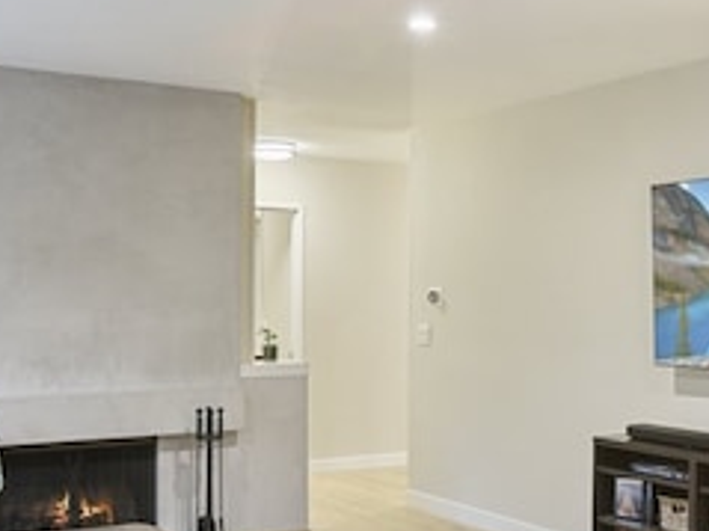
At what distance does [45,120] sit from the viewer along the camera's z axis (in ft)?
18.7

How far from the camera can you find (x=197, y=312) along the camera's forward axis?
604 cm

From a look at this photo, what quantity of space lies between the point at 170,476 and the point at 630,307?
265 cm

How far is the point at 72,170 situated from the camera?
576 cm

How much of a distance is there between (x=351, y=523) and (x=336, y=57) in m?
2.89

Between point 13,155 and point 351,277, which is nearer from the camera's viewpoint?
point 13,155

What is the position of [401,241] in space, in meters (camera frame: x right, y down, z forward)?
(0.40, -0.19, 8.89)

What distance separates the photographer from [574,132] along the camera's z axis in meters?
5.75

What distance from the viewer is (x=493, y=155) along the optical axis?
640 centimetres

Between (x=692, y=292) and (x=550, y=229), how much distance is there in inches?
46.7

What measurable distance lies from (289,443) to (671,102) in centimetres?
289

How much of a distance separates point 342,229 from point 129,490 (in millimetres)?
3292

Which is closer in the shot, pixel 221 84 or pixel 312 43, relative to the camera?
pixel 312 43

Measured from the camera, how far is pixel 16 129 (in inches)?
222

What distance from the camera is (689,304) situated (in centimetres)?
489

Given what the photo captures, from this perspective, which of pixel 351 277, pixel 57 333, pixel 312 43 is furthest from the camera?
pixel 351 277

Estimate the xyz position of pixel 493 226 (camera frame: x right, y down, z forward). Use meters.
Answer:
(0.83, -0.23, 6.38)

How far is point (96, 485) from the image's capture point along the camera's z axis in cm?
590

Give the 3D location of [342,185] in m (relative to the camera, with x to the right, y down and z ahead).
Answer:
(-0.08, -0.63, 8.70)

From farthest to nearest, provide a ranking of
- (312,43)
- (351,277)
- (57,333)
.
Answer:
(351,277) → (57,333) → (312,43)

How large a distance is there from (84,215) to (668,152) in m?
2.98

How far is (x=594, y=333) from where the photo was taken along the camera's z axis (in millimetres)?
5571
